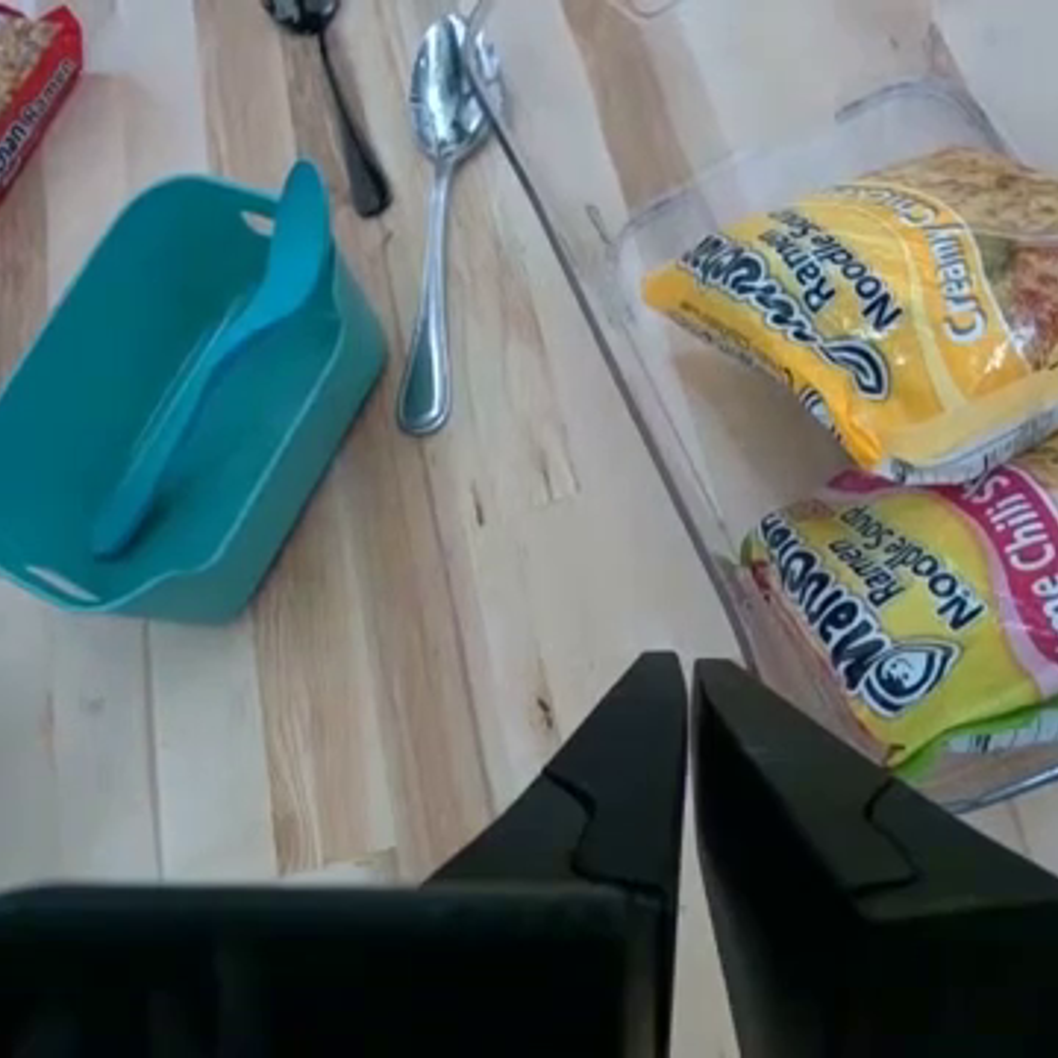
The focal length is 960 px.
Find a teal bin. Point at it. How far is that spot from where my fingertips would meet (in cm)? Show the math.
Where the fingertips would meet: at (692, 693), depth ≈ 10.9 cm
Teal bin: at (177, 263), depth ≈ 36.9 cm
Forward = object depth - fingertip depth = 36.9 - 10.9 = 26.0 cm
Right of the fingertips ≈ -17.5 cm
Down from the fingertips ≈ -12.3 cm
Distance = √(forward² + right² + down²) = √(26.0² + (-17.5)² + (-12.3)²) = 33.7 cm
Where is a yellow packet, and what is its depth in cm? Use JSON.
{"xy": [962, 289], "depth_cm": 23.1}
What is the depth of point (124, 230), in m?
0.351
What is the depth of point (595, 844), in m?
0.063
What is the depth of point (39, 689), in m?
0.365
